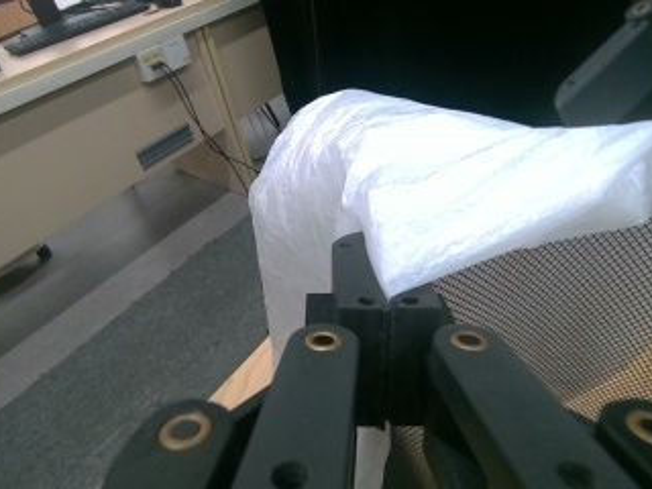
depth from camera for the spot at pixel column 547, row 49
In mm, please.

It's roughly 1062 mm from the lens.

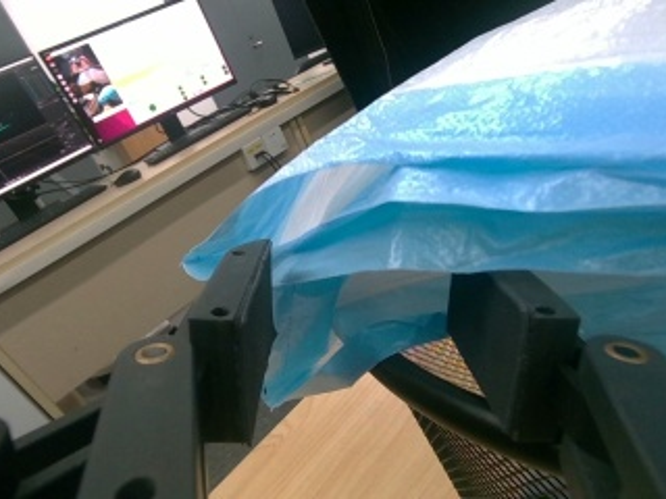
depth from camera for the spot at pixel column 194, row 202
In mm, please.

It's roughly 1441 mm from the lens.

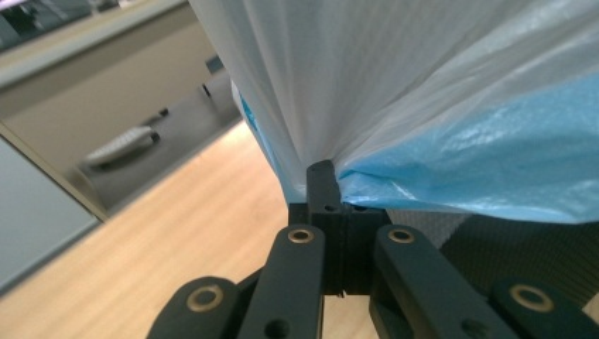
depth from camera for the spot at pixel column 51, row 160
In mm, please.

It's roughly 1191 mm from the lens.

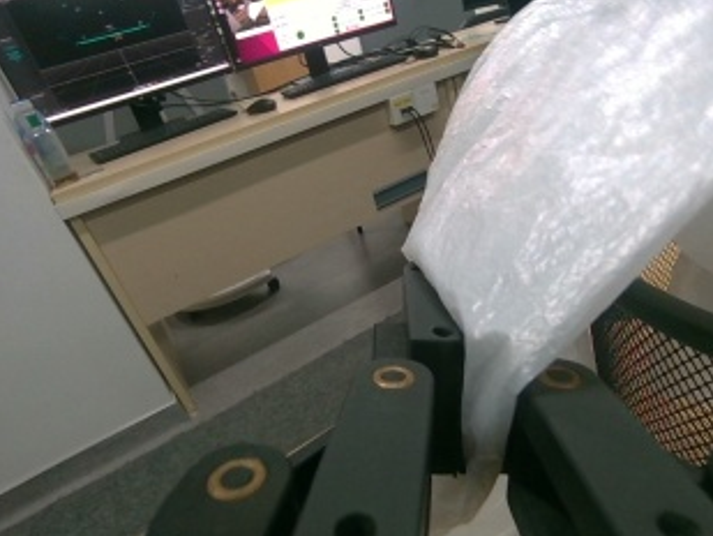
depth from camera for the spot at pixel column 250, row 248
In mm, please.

It's roughly 1495 mm from the lens.

